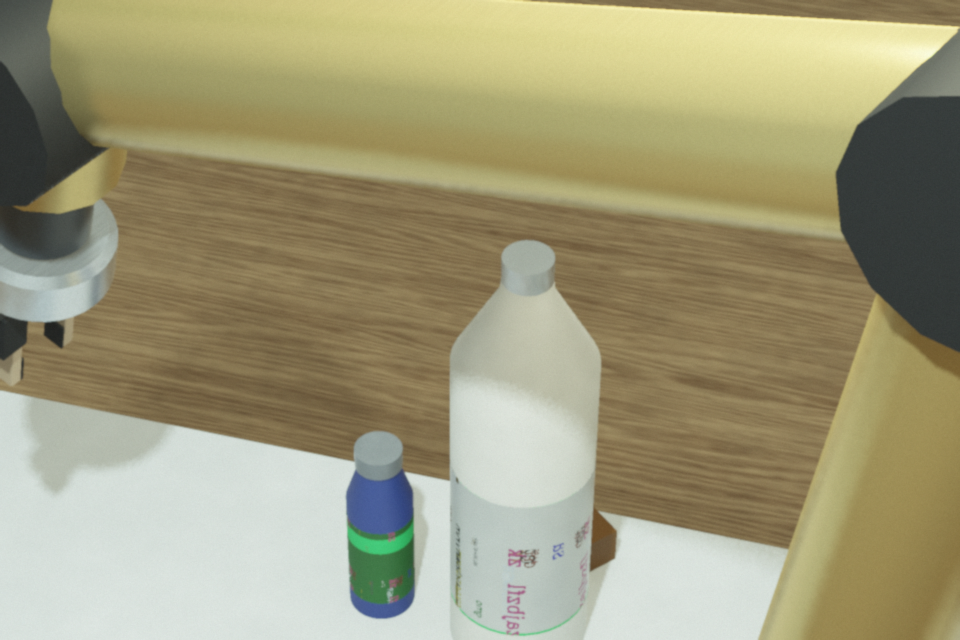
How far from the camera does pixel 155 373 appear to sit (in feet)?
9.58

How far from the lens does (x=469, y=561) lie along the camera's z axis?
144.1 cm

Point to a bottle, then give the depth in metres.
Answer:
(522, 459), 1.363 metres

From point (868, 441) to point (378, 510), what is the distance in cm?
61.2

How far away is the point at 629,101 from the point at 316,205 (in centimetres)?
230.6

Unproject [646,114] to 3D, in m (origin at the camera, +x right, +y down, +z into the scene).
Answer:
(0.062, -0.076, 0.873)

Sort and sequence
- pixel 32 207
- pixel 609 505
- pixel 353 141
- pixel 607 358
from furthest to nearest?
pixel 607 358 > pixel 609 505 > pixel 32 207 > pixel 353 141

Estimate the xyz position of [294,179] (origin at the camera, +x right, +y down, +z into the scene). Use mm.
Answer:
(-252, -191, 3208)

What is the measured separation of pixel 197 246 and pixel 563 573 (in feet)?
5.68

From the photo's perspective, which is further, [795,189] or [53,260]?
[53,260]

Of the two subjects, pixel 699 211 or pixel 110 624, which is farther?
pixel 110 624

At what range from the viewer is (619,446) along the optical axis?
2.83 m

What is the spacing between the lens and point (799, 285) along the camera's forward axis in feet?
10.02

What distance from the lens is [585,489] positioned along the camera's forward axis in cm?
140.9

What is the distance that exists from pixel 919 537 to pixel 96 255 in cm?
51.1

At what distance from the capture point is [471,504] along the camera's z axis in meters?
1.41

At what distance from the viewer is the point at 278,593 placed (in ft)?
5.07

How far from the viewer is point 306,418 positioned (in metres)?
2.86
